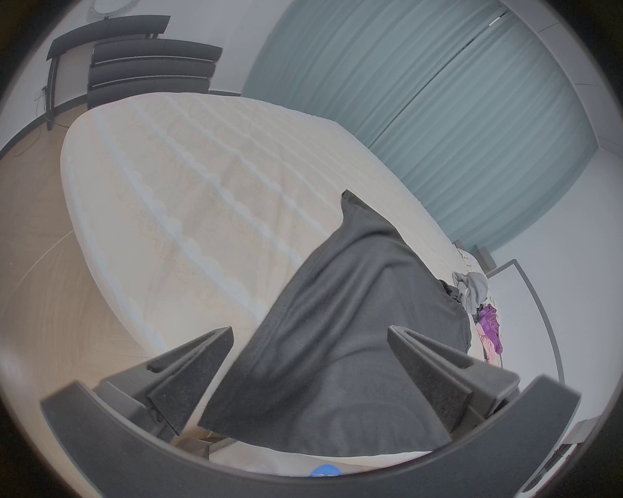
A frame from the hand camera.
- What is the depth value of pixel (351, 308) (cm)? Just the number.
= 19.9
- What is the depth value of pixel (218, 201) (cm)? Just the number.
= 17.7
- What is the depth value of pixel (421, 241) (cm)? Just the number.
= 54.4
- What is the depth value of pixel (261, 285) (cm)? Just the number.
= 15.8
